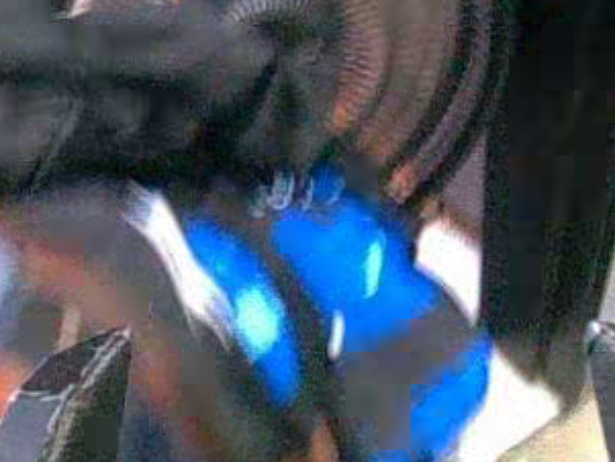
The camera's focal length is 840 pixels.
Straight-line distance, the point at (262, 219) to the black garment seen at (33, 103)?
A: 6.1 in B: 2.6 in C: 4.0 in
C

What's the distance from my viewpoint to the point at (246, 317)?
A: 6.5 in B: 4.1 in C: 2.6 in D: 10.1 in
D

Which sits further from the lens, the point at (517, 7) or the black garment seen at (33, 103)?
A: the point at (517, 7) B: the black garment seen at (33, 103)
A

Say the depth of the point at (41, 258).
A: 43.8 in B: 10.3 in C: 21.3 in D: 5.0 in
B

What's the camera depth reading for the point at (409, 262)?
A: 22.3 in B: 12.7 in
B

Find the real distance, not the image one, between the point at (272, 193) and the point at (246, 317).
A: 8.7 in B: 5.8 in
B

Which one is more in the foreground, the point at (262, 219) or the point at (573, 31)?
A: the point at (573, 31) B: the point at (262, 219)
B

